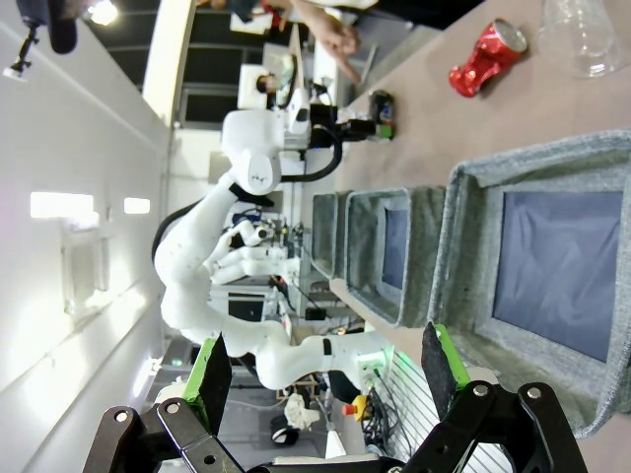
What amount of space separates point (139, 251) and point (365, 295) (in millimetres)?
4529

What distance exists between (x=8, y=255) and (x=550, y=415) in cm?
256.9

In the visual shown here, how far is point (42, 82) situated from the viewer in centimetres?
182.4

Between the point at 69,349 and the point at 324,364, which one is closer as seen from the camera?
the point at 324,364

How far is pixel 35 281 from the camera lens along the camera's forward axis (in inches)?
78.89

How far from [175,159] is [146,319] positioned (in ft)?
9.477

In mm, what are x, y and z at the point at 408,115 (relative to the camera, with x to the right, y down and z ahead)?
(188, -262, 677)

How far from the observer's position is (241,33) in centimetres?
569.3

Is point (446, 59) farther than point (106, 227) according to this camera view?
No

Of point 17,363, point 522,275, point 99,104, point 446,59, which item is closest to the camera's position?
point 522,275

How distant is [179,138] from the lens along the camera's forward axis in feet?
19.513

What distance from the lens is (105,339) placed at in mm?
3245

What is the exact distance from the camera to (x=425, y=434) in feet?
2.619

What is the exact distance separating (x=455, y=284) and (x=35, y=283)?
8.830ft

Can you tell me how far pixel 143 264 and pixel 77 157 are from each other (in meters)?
2.423

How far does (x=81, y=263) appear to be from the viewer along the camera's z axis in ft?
9.132

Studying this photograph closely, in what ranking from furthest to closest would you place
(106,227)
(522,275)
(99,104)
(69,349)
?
(106,227) > (99,104) > (69,349) > (522,275)

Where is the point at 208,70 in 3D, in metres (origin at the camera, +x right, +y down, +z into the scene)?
(-1.935, -3.198, 5.833)

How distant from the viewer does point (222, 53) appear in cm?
577.8

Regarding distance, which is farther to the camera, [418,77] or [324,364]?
[324,364]

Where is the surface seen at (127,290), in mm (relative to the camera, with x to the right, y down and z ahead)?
(-2330, 547, 4057)

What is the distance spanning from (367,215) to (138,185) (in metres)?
4.421

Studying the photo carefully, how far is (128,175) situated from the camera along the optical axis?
397.5 cm
